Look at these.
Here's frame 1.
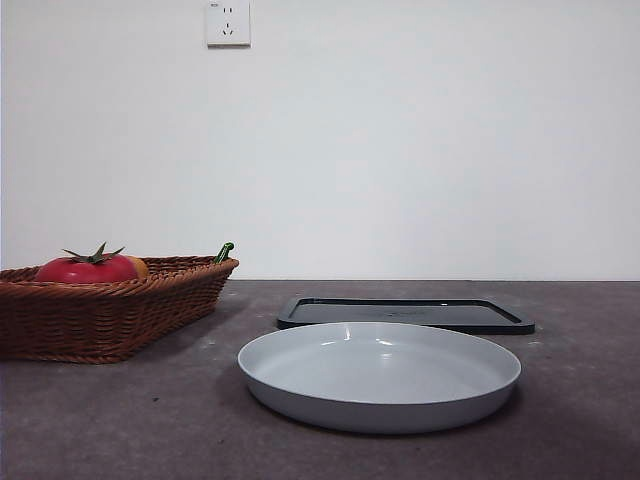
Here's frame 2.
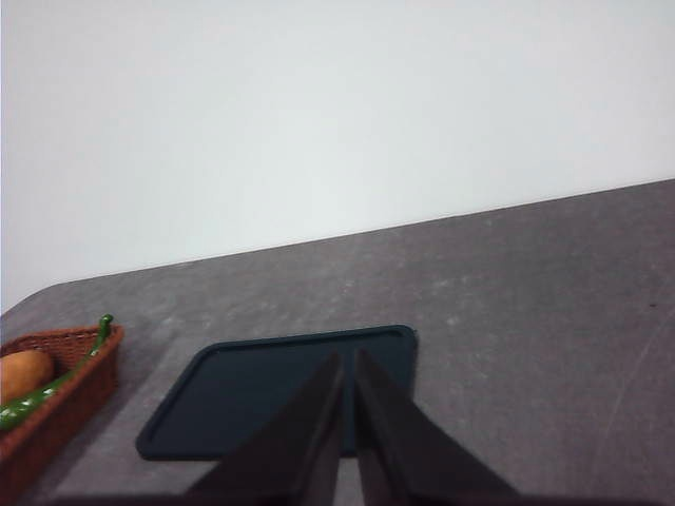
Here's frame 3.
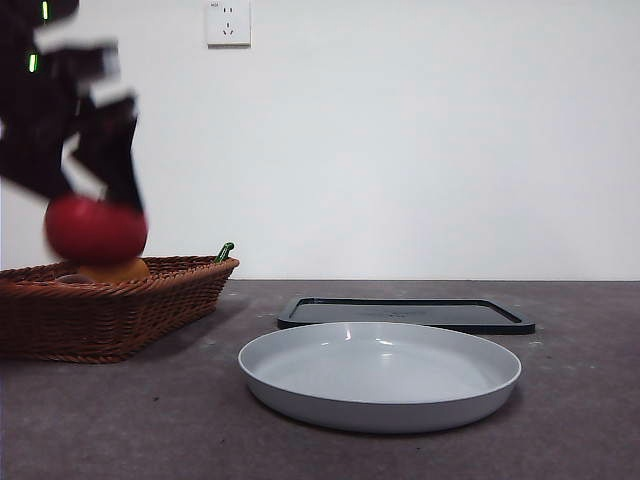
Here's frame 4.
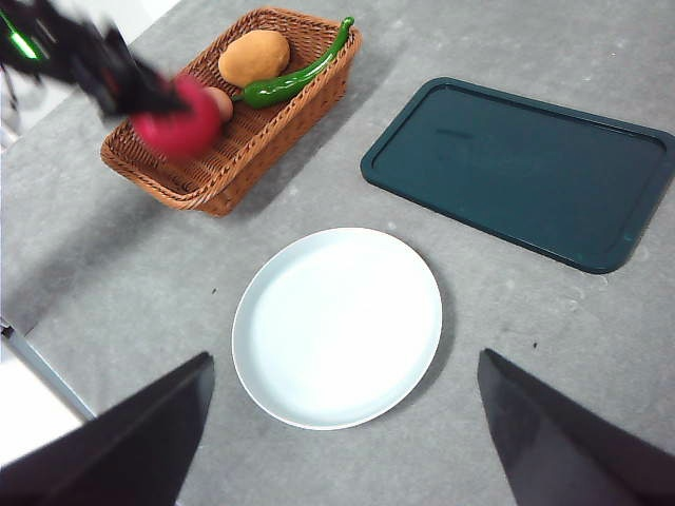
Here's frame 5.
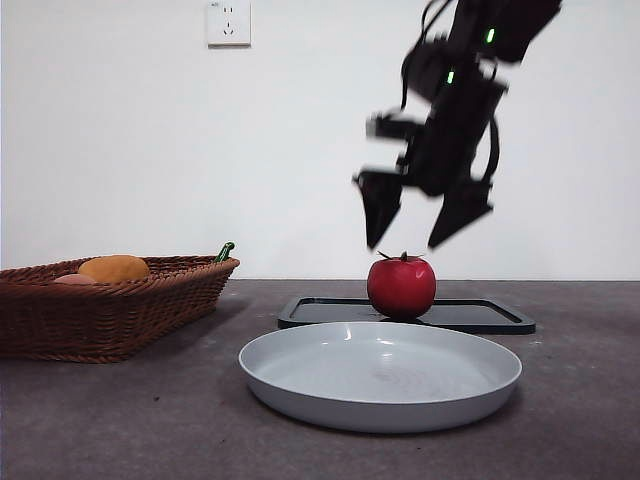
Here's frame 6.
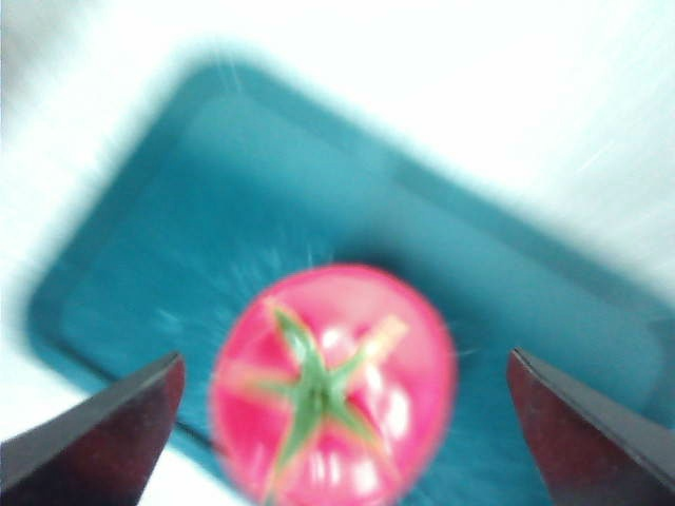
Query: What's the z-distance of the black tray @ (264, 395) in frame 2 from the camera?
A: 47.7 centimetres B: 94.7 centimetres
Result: A
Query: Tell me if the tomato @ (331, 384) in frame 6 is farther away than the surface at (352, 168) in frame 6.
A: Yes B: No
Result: B
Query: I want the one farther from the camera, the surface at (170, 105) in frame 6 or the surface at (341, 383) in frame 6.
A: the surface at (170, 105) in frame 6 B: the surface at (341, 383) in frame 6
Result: A
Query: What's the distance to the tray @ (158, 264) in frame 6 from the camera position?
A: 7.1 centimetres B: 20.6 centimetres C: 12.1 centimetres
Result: B
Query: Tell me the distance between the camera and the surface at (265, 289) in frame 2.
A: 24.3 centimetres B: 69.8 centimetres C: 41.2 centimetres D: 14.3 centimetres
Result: B
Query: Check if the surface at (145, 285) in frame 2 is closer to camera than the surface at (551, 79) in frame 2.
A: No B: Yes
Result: A
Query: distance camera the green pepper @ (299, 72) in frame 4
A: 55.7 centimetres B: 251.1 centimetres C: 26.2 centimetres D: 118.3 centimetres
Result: A
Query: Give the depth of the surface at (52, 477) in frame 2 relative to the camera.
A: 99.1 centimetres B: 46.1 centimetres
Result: B
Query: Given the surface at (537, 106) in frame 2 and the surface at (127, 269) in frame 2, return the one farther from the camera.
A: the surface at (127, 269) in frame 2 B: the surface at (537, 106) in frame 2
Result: A
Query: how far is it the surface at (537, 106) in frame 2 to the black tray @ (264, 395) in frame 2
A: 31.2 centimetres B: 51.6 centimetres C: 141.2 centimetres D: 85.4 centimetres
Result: B
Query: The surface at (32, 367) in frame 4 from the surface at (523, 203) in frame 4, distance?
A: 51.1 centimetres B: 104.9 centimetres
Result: A
